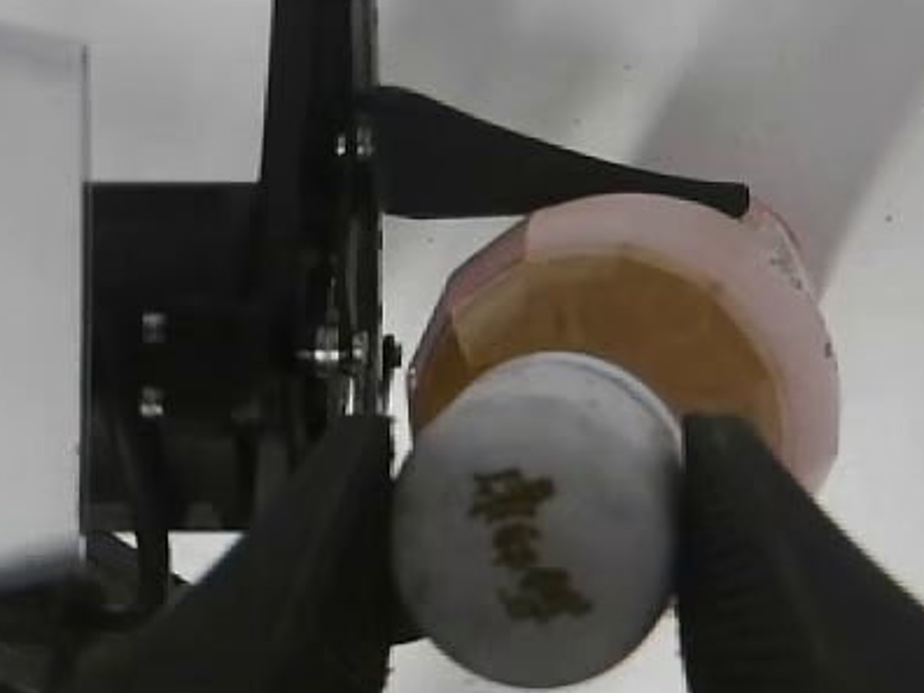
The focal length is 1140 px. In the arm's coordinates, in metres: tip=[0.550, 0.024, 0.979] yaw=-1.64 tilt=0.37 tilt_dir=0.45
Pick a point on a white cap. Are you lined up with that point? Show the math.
White cap: pixel (537, 521)
Spot straight below the gripper: (543, 502)
Error right in the image ≈ 0.002 m
Error up in the image ≈ 0.003 m
Image right, in the arm's axes = (cos(yaw), sin(yaw)) = (cos(-1.64), sin(-1.64)) = (-0.069, -0.998)
Image up, in the arm's axes = (-sin(yaw), cos(yaw)) = (0.998, -0.069)
Move = error right × image right + error up × image up = 0.002 × (-0.069, -0.998) + 0.003 × (0.998, -0.069) = (0.003, -0.002) m
Goal = tip + move = (0.550, 0.024) + (0.003, -0.002) = (0.553, 0.022) m
Distance to move = √(0.003² + (-0.002)²) = 0.004 m
Lined up (within 0.02 m)? 0.004 < 0.02, so yes
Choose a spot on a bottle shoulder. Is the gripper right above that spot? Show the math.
Bottle shoulder: pixel (733, 320)
Spot straight below the gripper: (543, 502)
Error right in the image ≈ 0.019 m
Error up in the image ≈ 0.015 m
Image right, in the arm's axes = (cos(yaw), sin(yaw)) = (cos(-1.64), sin(-1.64)) = (-0.069, -0.998)
Image up, in the arm's axes = (-sin(yaw), cos(yaw)) = (0.998, -0.069)
Move = error right × image right + error up × image up = 0.019 × (-0.069, -0.998) + 0.015 × (0.998, -0.069) = (0.014, -0.020) m
Goal = tip + move = (0.550, 0.024) + (0.014, -0.020) = (0.564, 0.004) m
Distance to move = √(0.014² + (-0.020)²) = 0.024 m
Lined up (within 0.02 m)? 0.024 ≥ 0.02, so no
